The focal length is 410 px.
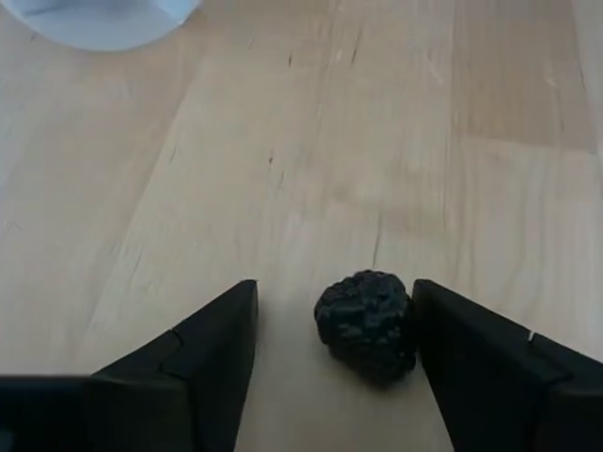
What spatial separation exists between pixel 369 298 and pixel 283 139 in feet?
0.210

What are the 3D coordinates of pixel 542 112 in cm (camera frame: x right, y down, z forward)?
(8.1, -3.8, 13.9)

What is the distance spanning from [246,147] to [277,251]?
0.038 metres

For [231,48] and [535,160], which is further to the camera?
[231,48]

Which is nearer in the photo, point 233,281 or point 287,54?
point 233,281

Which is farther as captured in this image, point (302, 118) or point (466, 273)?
point (302, 118)

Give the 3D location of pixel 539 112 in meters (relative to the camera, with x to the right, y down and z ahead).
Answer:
(0.080, -0.038, 0.139)

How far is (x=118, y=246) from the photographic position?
11.4 centimetres

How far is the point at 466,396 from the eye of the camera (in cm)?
6.9

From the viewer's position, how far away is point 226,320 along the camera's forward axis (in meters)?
0.079

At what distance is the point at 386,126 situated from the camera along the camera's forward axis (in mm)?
135

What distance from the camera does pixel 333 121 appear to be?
136 millimetres

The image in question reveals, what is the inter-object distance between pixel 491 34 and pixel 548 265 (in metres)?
0.094

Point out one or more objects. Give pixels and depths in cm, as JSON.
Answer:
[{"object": "desk", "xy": [136, 188], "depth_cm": 12.3}, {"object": "dark bumpy berry", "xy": [367, 322], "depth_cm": 8.9}]

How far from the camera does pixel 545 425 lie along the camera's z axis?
0.170 ft

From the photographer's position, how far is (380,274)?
0.311 ft

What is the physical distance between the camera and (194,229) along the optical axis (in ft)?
0.384

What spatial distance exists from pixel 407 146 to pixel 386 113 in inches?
0.58
